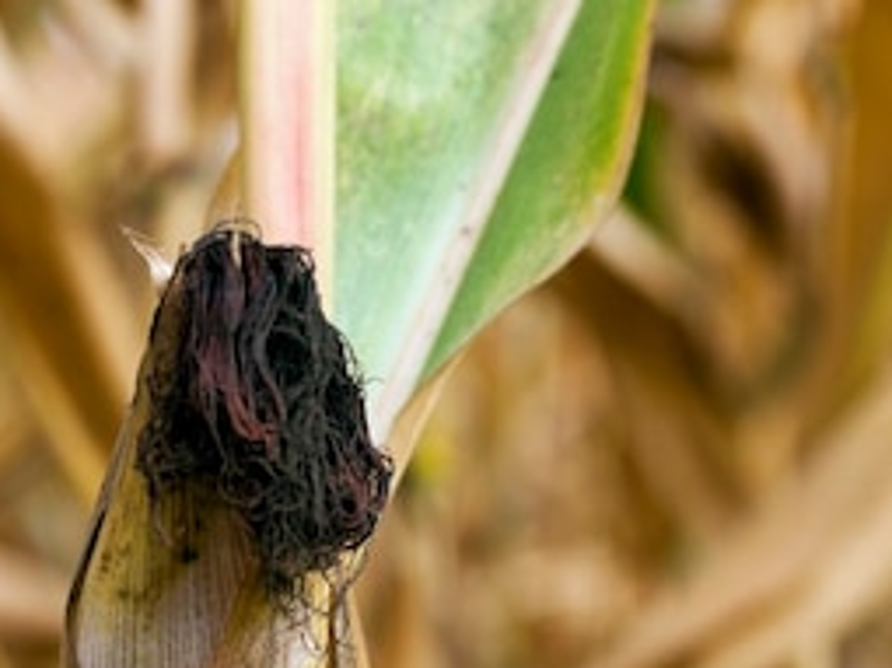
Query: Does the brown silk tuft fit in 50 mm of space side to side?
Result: yes
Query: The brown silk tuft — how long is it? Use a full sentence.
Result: In the real world, the longest dimension of the brown silk tuft is about 51 mm.
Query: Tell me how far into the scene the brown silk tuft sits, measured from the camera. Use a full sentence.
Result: The distance between the camera and the brown silk tuft comes out to 561 mm.
